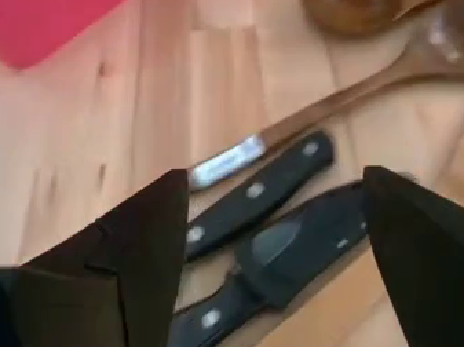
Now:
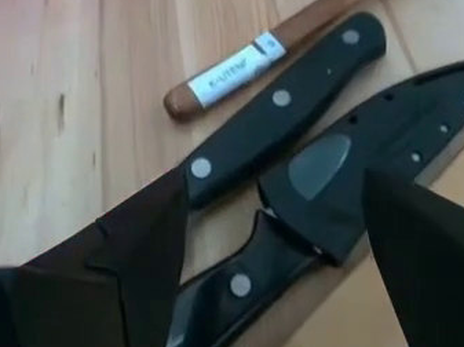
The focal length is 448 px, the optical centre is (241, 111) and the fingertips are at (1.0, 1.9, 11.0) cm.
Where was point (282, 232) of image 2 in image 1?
[244, 284]
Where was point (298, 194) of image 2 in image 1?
[257, 260]
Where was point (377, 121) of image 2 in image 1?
[320, 214]
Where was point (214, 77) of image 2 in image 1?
[211, 166]
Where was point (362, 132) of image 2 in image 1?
[309, 219]
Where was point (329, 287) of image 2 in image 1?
[270, 328]
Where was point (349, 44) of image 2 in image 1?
[306, 155]
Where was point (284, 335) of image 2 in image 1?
out of view
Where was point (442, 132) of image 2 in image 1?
[361, 228]
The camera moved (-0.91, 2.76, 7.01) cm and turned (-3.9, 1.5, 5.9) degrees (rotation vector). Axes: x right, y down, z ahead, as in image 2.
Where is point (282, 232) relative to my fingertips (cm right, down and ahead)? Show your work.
Same point in image 1: (244, 284)
Lens distortion: small
Corrected for the turn = (244, 284) rotated by (3.9, -1.5, -5.9) degrees = (248, 249)
Disparity in x = 248 − 282 = -34 px
Pixels from centre = 248 − 241 = 7 px
Depth = (focal length × move right − pixels from centre × move ahead) ÷ disparity = (448 × (-0.91) − 7 × 7.01) ÷ (-34) = (-407.68 − 49.07) ÷ (-34) = -456.75 ÷ (-34) = 13.4 cm
Right of the camera = (x − centre x) × depth ÷ focal length = (282 − 241) × 13.4 ÷ 448 = 1.2 cm
Down from the camera = (y − centre y) × depth ÷ focal length = (232 − 111) × 13.4 ÷ 448 = 3.6 cm
From the fingertips = (right, down, depth) − fingertips = (1.2, 3.6, 13.4) − (1.0, 1.9, 11.0) = (0.2, 1.7, 2.4) cm
Between the fingers? no
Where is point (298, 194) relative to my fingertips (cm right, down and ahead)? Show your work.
Same point in image 1: (257, 260)
Lens distortion: small
Corrected for the turn = (257, 260) rotated by (3.9, -1.5, -5.9) degrees = (258, 225)
Disparity in x = 258 − 298 = -40 px
Pixels from centre = 258 − 241 = 17 px
Depth = (focal length × move right − pixels from centre × move ahead) ÷ disparity = (448 × (-0.91) − 17 × 7.01) ÷ (-40) = (-407.68 − 119.17) ÷ (-40) = -526.85 ÷ (-40) = 13.2 cm
Right of the camera = (x − centre x) × depth ÷ focal length = (298 − 241) × 13.2 ÷ 448 = 1.7 cm
Down from the camera = (y − centre y) × depth ÷ focal length = (194 − 111) × 13.2 ÷ 448 = 2.4 cm
From the fingertips = (right, down, depth) − fingertips = (1.7, 2.4, 13.2) − (1.0, 1.9, 11.0) = (0.7, 0.5, 2.2) cm
Between the fingers? no
